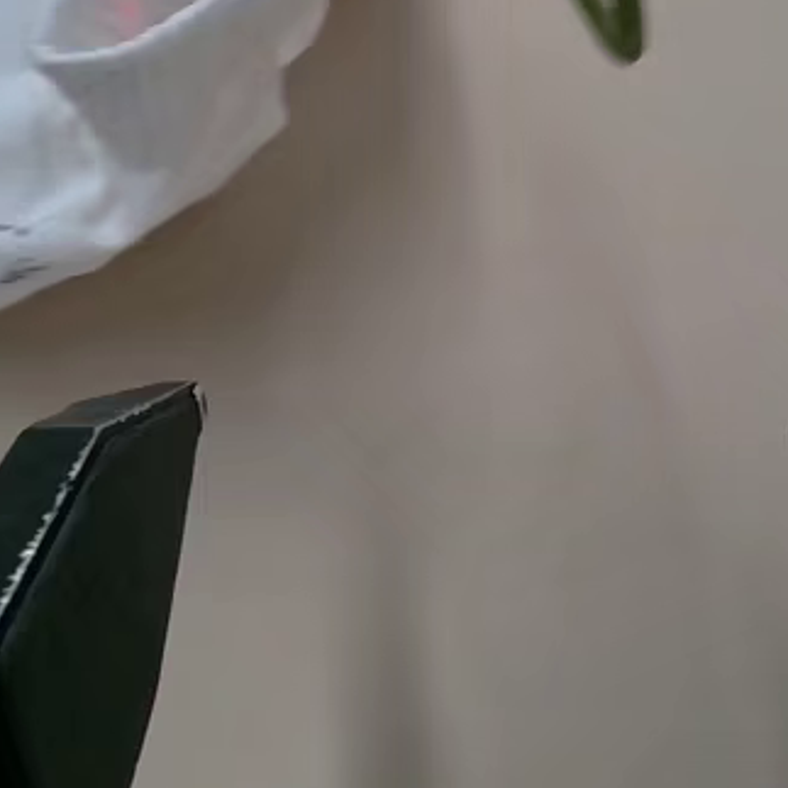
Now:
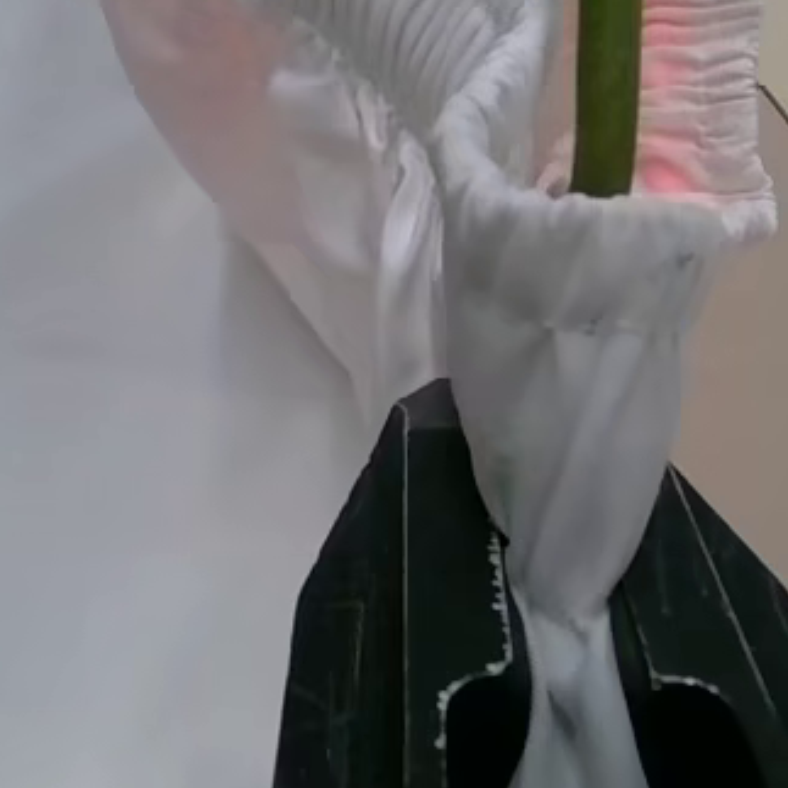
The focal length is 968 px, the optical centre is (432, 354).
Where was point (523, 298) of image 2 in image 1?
moved
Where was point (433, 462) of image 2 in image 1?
on the gripper
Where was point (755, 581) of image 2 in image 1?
on the gripper
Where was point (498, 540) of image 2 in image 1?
on the gripper
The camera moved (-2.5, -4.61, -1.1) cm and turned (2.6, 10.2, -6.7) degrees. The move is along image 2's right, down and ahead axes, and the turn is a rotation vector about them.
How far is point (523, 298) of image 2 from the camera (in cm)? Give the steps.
In image 1: it moved, so can't triangulate
Depth ≈ 6.0 cm
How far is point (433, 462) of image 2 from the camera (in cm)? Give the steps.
In image 1: it moves with the camera, so can't triangulate
Depth ≈ 6.9 cm
